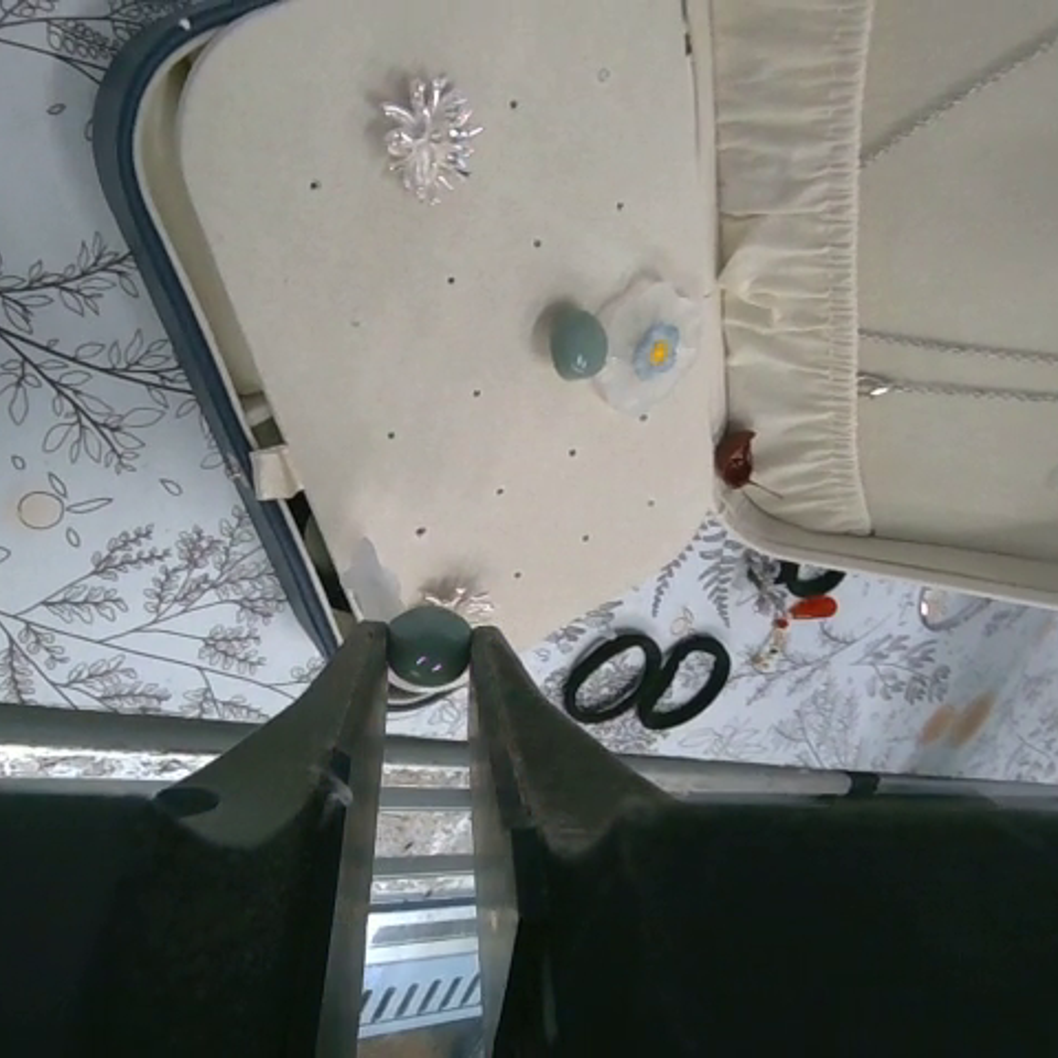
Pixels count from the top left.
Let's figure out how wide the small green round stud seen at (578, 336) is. 1.2 cm.
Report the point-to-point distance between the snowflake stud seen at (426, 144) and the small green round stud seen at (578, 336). 5.1 cm.
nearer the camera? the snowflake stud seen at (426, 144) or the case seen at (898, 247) The snowflake stud.
